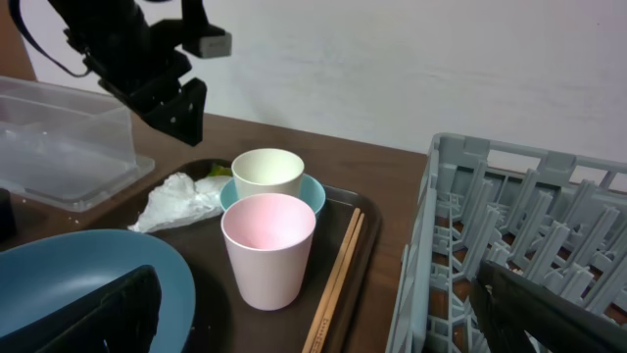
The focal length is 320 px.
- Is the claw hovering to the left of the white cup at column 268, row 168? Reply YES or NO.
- NO
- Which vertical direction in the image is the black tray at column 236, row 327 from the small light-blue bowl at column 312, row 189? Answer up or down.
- down
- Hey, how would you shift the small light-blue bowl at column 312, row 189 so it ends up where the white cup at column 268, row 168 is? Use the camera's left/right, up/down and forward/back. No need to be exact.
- 5 centimetres left / 3 centimetres up / 2 centimetres back
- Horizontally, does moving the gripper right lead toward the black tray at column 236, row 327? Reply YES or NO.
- NO
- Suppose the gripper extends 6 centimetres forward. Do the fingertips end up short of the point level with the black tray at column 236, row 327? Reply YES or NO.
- YES
